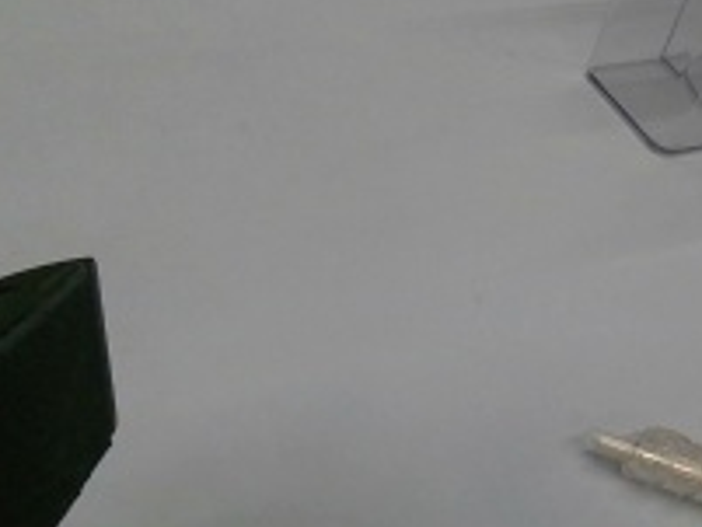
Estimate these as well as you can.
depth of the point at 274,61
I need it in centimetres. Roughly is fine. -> 30 centimeters
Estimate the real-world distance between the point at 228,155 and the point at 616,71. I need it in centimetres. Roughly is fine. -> 16 centimeters
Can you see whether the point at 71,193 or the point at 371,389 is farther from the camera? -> The point at 71,193
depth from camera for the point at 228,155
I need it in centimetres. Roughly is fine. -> 26 centimeters
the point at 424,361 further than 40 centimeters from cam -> No
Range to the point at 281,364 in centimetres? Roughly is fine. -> 21 centimeters
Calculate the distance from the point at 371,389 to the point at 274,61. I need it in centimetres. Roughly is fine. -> 16 centimeters
